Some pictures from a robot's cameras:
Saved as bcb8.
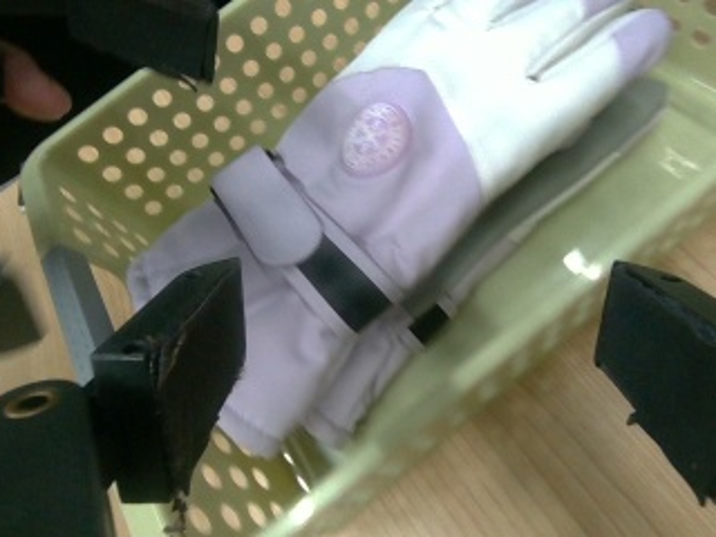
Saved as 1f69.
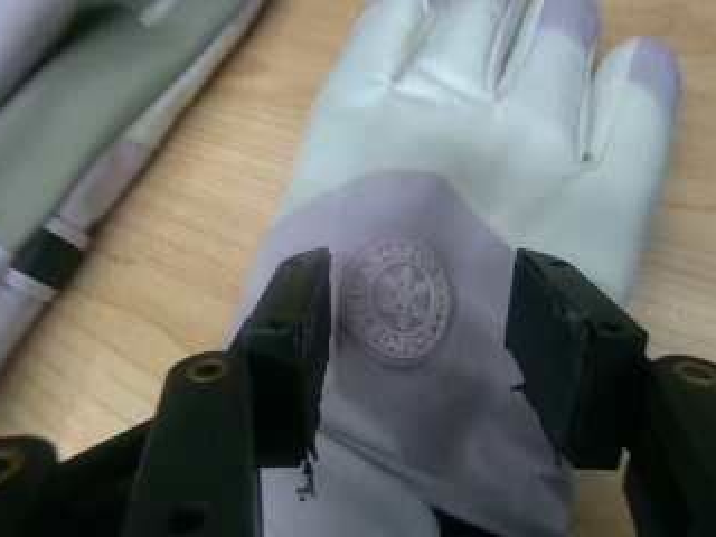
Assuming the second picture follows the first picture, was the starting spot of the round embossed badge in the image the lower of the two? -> No.
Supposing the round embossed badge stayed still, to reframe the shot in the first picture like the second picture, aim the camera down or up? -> Up.
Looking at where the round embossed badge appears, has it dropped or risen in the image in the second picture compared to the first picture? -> Dropped.
